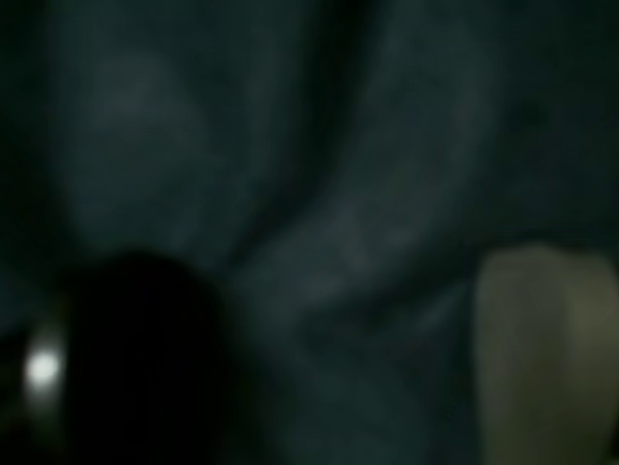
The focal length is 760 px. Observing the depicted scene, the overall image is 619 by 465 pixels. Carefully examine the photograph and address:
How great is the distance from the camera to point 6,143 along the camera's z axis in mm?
110

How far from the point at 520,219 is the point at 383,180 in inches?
0.81

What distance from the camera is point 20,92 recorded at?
113 millimetres

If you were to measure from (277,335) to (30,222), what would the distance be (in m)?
0.038

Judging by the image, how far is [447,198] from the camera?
10.9 centimetres

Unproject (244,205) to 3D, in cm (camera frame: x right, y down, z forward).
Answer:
(-0.9, -0.3, 11.0)

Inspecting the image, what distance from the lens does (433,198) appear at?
0.356 feet

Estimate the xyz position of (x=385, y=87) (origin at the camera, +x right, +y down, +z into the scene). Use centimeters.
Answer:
(1.1, -1.9, 10.9)

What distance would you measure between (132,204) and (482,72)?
0.053m

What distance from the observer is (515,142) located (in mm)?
110

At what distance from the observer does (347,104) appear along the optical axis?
4.28 inches

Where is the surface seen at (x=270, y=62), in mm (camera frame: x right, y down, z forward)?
(-5, -23, 111)

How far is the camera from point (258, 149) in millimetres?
109

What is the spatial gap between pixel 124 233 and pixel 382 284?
0.124ft

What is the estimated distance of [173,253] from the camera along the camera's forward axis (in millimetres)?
111

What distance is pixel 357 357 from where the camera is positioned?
0.362 ft

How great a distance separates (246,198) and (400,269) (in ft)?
0.079
